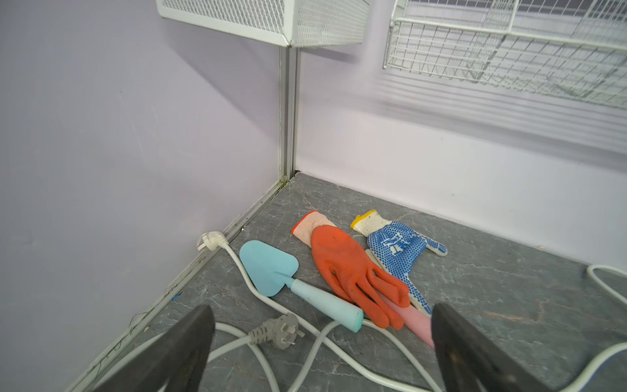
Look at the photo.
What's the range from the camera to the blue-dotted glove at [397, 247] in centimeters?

approx. 39 centimeters

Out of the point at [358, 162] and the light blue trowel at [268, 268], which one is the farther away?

the point at [358, 162]

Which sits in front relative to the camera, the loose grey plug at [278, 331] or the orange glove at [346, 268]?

the loose grey plug

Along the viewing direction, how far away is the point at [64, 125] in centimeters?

approx. 20 centimeters

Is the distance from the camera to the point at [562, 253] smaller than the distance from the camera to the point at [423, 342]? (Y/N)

N

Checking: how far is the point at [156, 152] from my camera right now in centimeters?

approx. 28 centimeters

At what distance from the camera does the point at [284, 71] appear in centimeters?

approx. 48 centimeters

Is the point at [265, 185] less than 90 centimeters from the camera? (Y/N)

Y

